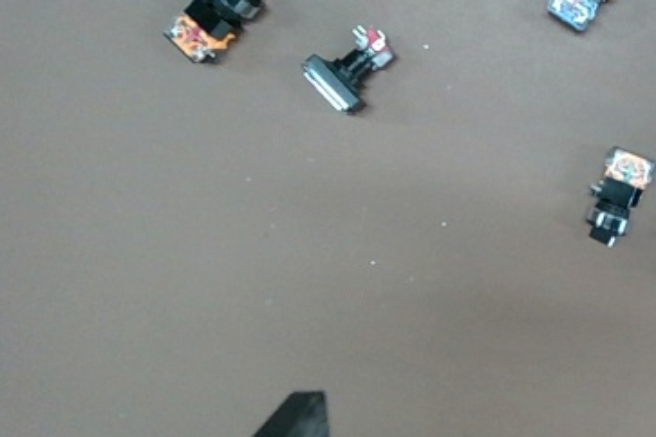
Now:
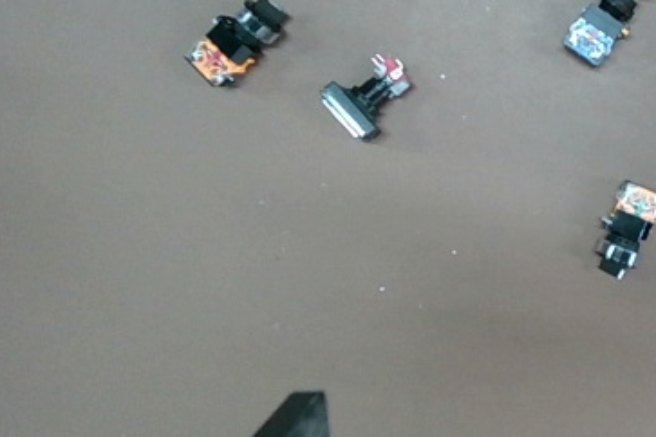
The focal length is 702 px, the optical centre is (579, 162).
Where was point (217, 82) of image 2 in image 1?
[198, 58]
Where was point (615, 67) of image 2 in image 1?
[600, 32]
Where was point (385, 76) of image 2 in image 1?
[367, 48]
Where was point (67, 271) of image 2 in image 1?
[58, 253]
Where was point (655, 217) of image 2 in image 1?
[644, 183]
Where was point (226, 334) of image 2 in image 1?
[219, 312]
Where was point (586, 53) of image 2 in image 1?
[570, 18]
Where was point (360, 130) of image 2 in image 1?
[344, 104]
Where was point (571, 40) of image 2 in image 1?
[555, 5]
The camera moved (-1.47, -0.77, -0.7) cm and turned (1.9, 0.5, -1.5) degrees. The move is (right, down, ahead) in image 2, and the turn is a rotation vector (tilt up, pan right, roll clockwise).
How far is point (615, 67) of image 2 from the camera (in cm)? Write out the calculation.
Match in image 1: (600, 32)
Lens distortion: small
Corrected for the turn = (600, 32) rotated by (-1.9, -0.5, 1.5) degrees = (597, 56)
Disparity in x = 597 − 615 = -18 px
Pixels from centre = 597 − 579 = 18 px
Depth = (focal length × move right − pixels from centre × move ahead) / disparity = (702 × (-1.47) − 18 × (-0.7)) / (-18) = (-1031.94 − (-12.6)) / (-18) = -1019.34 / (-18) = 56.6 cm
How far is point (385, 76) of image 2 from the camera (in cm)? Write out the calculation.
Match in image 1: (367, 48)
Lens distortion: small
Corrected for the turn = (367, 48) rotated by (-1.9, -0.5, 1.5) degrees = (364, 66)
Disparity in x = 364 − 385 = -21 px
Pixels from centre = 364 − 579 = -215 px
Depth = (focal length × move right − pixels from centre × move ahead) / disparity = (702 × (-1.47) − (-215) × (-0.7)) / (-21) = (-1031.94 − 150.5) / (-21) = -1182.44 / (-21) = 56.3 cm
